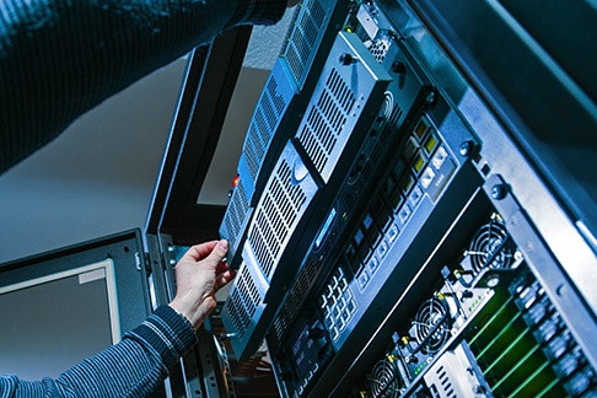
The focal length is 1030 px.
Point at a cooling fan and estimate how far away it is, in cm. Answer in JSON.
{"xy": [431, 326], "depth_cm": 126.8}
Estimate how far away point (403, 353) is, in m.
1.32
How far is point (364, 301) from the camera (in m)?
1.33
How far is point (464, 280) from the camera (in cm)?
121.3
